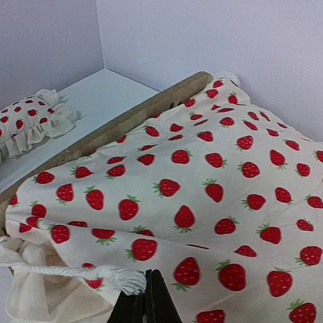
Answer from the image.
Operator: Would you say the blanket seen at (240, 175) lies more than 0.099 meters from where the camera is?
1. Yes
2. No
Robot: 1
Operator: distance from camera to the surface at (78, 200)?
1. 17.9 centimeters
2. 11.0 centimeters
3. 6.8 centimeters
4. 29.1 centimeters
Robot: 1
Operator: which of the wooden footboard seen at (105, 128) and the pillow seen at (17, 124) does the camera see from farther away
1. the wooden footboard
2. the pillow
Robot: 2
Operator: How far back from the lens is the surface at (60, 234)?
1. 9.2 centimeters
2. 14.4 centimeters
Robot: 2
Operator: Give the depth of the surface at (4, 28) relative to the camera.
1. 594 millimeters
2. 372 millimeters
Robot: 2
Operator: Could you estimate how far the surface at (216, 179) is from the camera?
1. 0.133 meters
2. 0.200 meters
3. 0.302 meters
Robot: 2
